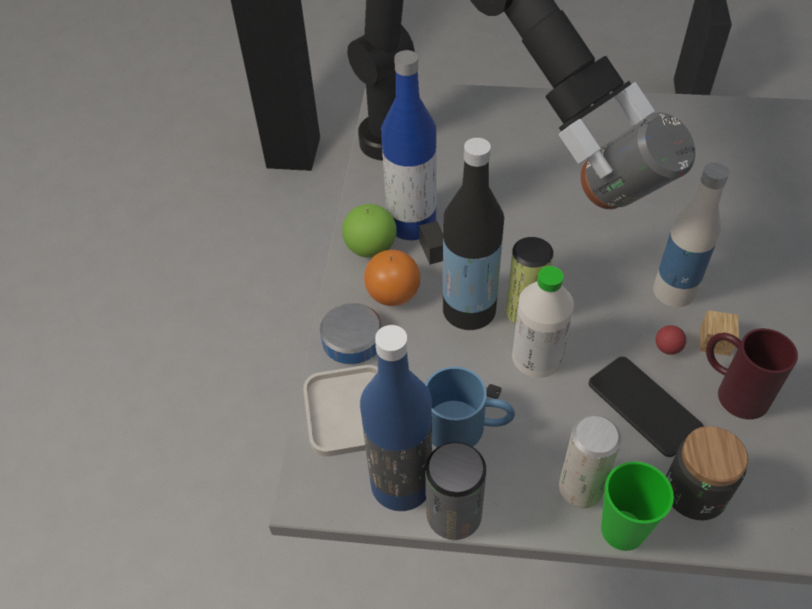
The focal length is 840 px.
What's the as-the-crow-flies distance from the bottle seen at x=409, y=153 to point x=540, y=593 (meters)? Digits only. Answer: 1.023
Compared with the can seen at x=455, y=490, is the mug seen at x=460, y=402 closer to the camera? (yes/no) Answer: No.
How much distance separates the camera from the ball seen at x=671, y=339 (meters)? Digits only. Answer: 1.105
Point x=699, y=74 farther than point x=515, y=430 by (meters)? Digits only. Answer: 1.360
